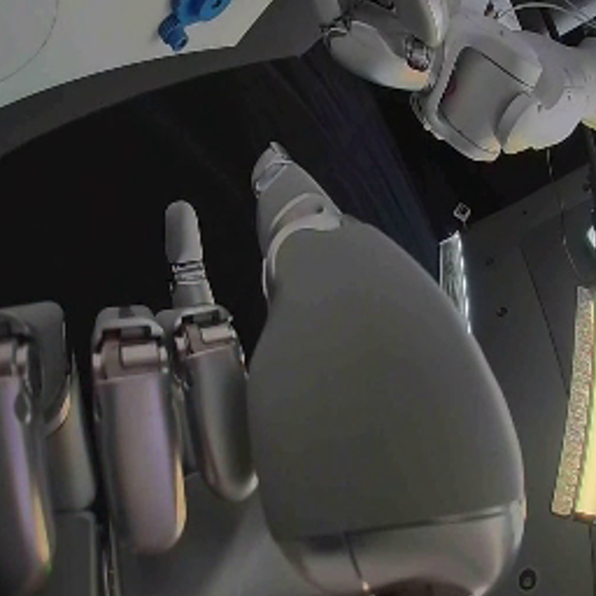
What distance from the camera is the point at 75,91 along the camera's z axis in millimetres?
197

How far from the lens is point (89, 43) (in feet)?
0.510

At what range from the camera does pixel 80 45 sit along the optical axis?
14.9 centimetres

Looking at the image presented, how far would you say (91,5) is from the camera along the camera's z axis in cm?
13.0

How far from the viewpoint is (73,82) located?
0.188m

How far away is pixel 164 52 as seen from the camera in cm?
24.1

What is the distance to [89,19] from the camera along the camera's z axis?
137 mm
